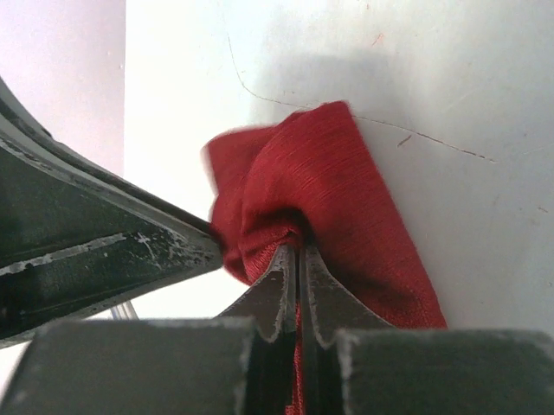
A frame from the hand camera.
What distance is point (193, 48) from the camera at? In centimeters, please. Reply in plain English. The distance between the lens and point (193, 48) is 26.4 centimetres.
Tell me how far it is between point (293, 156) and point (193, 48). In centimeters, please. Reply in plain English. distance from point (293, 156) to point (193, 48) is roughly 17.6 centimetres
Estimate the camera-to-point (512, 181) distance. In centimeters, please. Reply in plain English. From where the picture was taken, point (512, 181) is about 9.7 centimetres away.
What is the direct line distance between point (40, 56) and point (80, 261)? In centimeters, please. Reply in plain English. The distance from point (40, 56) to point (80, 261) is 39.1 centimetres.
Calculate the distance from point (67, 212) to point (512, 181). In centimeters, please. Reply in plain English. A string stretched from point (67, 212) to point (512, 181) would measure 14.3 centimetres.
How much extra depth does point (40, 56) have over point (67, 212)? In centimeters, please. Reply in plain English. Measured from the camera, point (40, 56) sits behind point (67, 212) by 29.1 centimetres.
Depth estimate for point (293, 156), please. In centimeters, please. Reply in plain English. The camera is separated from point (293, 156) by 12.9 centimetres.
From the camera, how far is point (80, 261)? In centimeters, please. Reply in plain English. Along the camera's viewing axis, point (80, 261) is 14.0 centimetres out.
